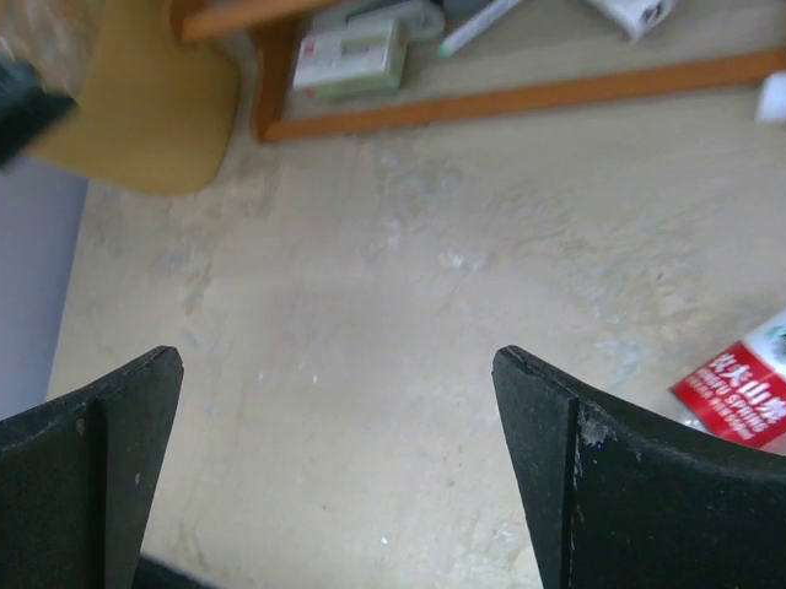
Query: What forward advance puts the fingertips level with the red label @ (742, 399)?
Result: Looks like 65 millimetres.
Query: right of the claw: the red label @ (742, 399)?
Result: yes
